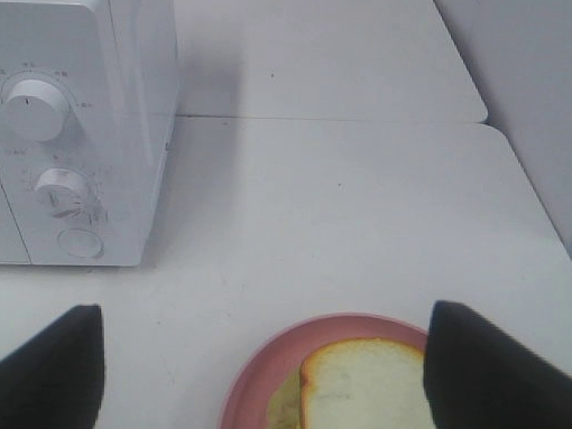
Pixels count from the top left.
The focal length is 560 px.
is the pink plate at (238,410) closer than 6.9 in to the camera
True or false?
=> false
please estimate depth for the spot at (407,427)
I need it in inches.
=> 14.2 in
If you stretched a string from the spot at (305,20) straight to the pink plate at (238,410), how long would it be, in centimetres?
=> 64.7 cm
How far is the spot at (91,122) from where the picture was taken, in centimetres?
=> 37.7 cm
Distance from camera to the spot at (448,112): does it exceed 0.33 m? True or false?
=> true
